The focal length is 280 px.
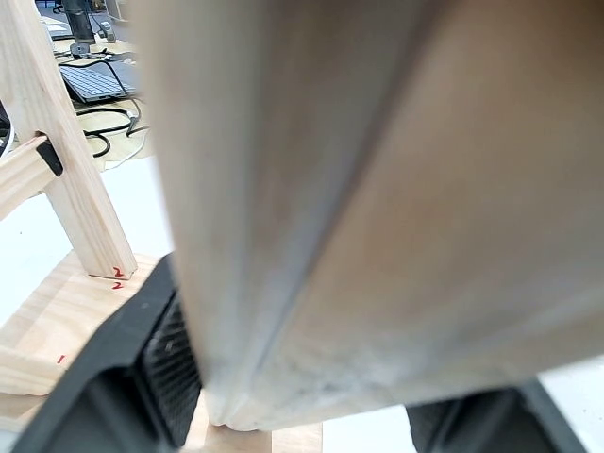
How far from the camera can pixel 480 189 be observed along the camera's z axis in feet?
0.124

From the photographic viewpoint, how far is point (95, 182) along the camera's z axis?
0.209 meters

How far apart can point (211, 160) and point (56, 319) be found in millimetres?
262

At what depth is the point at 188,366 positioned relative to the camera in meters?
0.064

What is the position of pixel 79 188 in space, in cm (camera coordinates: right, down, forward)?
(-15.8, -3.3, 20.5)

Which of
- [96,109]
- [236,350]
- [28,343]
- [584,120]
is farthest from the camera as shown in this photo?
[96,109]

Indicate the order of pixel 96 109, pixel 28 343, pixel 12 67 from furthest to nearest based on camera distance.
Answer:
pixel 96 109
pixel 28 343
pixel 12 67

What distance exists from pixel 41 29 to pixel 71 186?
0.315 ft

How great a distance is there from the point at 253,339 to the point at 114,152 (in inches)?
20.47

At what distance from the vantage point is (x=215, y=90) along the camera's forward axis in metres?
0.037

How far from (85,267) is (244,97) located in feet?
0.917

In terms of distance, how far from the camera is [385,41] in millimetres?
33

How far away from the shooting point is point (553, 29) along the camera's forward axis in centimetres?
3.0

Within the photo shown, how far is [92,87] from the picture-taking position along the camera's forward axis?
0.643 meters

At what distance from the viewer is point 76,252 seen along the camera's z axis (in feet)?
0.783

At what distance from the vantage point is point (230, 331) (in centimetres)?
5.9

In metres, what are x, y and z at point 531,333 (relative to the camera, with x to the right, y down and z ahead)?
(0.038, 0.016, 0.047)

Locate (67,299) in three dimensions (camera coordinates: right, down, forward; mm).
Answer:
(-191, 54, 234)

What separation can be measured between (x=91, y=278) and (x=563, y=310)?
0.994ft

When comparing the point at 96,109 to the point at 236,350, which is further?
the point at 96,109

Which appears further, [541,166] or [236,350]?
[236,350]

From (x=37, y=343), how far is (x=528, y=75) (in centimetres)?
30.2

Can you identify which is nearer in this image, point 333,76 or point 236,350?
point 333,76
